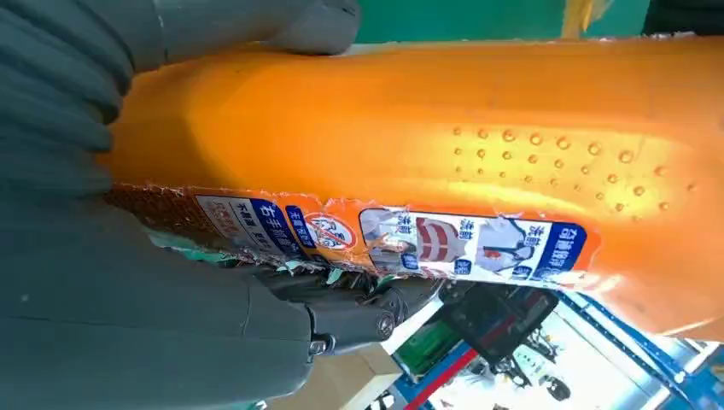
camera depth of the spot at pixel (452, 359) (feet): 6.9
